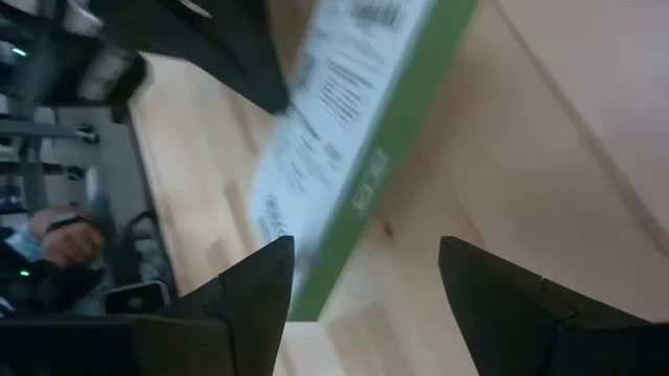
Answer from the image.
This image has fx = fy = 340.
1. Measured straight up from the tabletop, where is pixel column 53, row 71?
8.5 cm.
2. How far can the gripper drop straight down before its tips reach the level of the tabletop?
3.5 cm.
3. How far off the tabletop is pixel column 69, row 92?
7.9 cm.
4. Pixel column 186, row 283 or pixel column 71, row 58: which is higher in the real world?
Pixel column 71, row 58.
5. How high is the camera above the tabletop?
12.6 cm.
